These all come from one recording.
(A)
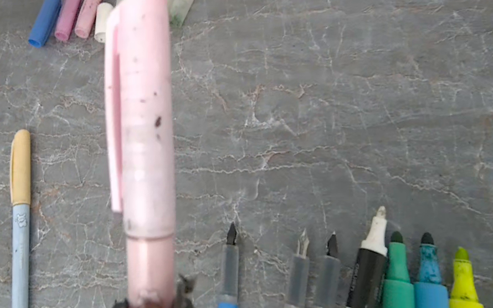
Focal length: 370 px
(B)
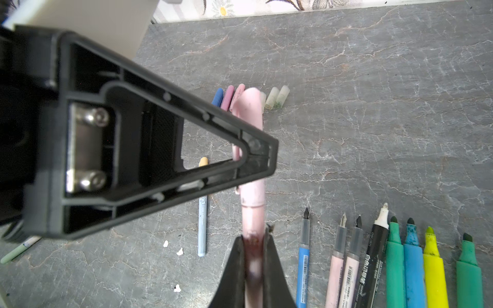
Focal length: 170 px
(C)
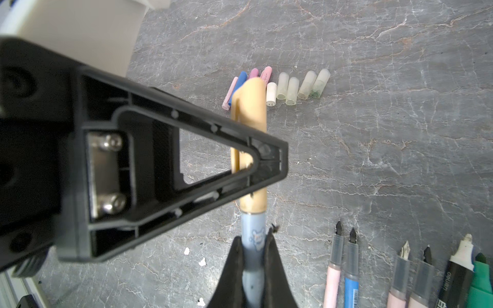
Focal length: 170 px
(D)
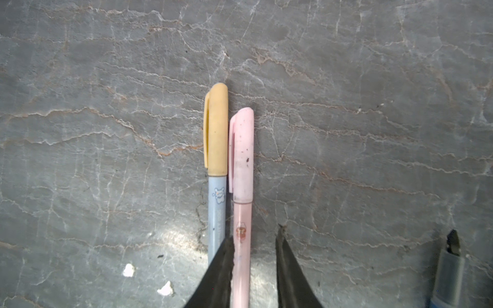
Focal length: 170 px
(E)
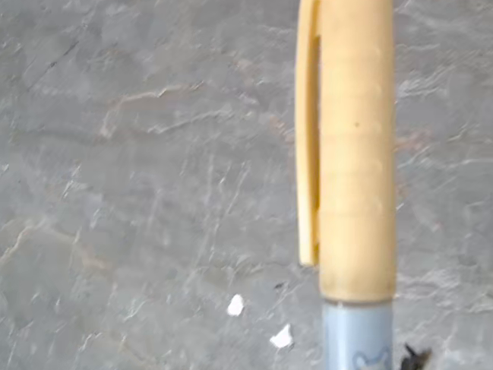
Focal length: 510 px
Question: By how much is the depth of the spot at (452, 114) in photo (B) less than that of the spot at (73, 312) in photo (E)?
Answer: 0.105 m

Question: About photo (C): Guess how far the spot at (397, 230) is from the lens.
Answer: 0.174 m

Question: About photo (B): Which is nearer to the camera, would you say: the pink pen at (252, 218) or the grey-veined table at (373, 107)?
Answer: the pink pen

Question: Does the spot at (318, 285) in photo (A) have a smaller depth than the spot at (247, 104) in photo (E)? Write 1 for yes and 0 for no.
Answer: 1

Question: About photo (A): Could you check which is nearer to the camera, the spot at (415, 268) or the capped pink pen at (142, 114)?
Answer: the capped pink pen at (142, 114)

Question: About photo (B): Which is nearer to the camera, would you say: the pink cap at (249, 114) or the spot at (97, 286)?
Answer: the pink cap at (249, 114)

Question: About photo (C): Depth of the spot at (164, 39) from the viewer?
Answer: 0.440 m

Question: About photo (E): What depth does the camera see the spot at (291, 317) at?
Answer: 0.244 m

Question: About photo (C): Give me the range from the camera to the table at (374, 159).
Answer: 0.200 m

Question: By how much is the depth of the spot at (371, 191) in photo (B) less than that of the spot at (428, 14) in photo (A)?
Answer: 0.089 m

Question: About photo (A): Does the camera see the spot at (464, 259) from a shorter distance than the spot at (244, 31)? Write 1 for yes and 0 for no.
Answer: 1

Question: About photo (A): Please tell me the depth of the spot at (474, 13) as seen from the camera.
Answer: 0.304 m

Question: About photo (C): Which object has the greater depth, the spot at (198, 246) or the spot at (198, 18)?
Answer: the spot at (198, 18)

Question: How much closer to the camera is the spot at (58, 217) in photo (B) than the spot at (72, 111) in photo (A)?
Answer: 0.220 m

